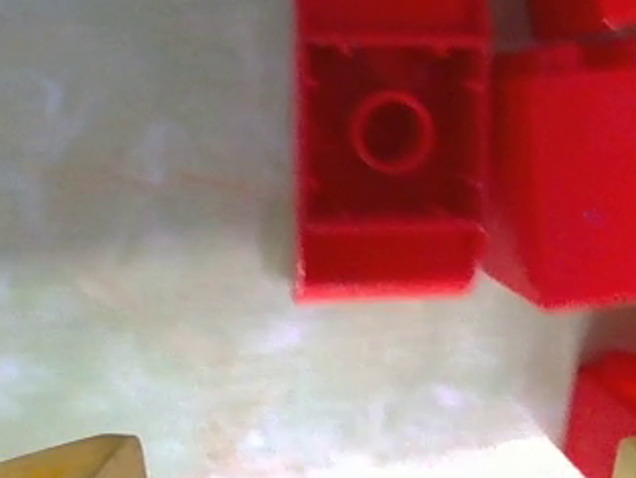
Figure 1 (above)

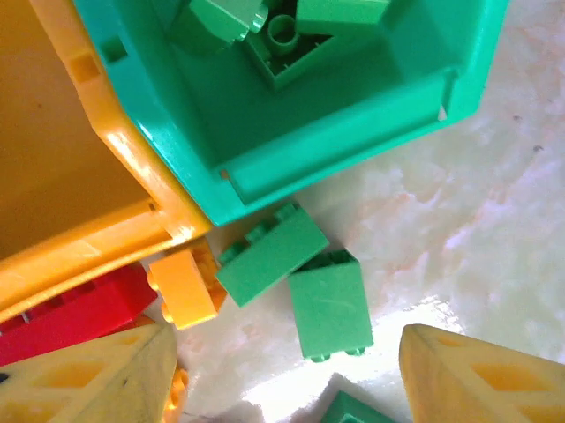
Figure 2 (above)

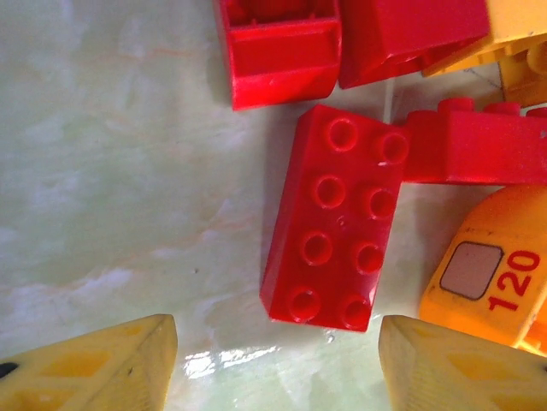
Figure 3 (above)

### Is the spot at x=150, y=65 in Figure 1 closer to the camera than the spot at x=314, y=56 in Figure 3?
No.

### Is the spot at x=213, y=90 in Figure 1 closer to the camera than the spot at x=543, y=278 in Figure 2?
Yes.

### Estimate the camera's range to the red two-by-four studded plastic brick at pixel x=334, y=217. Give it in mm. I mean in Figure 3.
Approx. 98 millimeters.

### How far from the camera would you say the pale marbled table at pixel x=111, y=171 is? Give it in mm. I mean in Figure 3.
Approx. 103 millimeters.

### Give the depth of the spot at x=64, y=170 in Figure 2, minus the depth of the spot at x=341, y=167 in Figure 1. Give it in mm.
41 millimeters.

